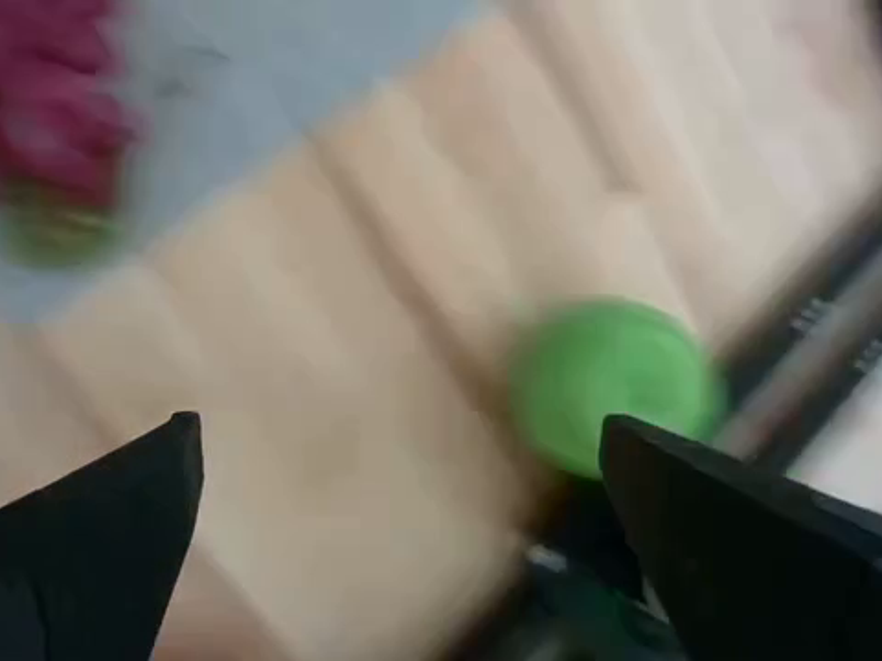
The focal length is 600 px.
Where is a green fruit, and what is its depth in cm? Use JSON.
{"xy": [610, 358], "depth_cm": 25.5}
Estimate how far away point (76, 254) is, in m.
0.216
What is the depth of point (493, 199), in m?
0.286
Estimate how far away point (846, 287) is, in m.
0.357
